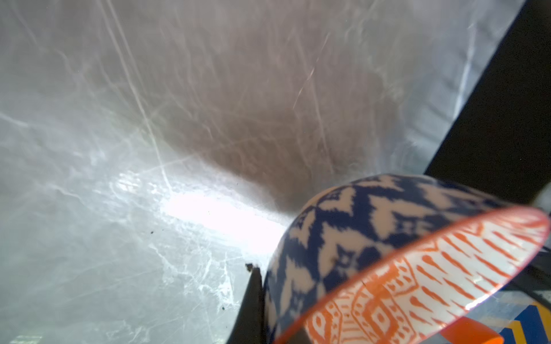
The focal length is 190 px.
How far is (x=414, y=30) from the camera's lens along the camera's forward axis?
0.118 meters

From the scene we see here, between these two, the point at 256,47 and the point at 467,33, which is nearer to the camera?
the point at 256,47

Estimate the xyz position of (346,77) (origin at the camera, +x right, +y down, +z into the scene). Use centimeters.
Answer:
(4.7, -5.2, 11.7)

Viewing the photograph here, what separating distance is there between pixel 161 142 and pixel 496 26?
0.230 metres

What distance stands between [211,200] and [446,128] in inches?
7.50

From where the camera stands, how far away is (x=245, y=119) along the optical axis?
110mm

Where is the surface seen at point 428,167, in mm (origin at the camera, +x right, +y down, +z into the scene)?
(111, -1, 134)

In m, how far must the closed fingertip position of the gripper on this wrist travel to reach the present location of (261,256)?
0.062

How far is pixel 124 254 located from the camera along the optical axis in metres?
0.121

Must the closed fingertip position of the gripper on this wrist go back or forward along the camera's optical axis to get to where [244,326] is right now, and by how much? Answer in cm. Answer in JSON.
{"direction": "back", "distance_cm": 3.7}

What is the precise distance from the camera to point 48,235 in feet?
0.343

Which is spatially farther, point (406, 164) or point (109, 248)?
point (406, 164)

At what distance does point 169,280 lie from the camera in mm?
139

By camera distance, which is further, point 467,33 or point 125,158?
point 467,33

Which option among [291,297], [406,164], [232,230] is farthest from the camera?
[406,164]

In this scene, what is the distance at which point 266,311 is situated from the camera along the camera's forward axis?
0.216 ft

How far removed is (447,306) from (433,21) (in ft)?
0.518

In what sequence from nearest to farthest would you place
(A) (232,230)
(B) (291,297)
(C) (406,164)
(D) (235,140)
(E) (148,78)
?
1. (B) (291,297)
2. (E) (148,78)
3. (D) (235,140)
4. (A) (232,230)
5. (C) (406,164)

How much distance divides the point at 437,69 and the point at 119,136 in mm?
200

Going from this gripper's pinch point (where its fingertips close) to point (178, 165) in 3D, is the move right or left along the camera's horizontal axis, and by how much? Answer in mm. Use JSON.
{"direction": "left", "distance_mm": 50}

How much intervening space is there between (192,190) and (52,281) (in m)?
0.097

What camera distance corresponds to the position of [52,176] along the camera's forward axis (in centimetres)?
9.5

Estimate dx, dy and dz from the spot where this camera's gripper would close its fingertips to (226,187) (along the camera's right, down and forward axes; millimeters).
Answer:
(-26, -40, 29)

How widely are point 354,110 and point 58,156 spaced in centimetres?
16.4

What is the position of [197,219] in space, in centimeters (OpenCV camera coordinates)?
(-4.6, 3.1, 12.6)

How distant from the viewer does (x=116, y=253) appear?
0.119 metres

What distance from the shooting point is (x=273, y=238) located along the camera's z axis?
15.1cm
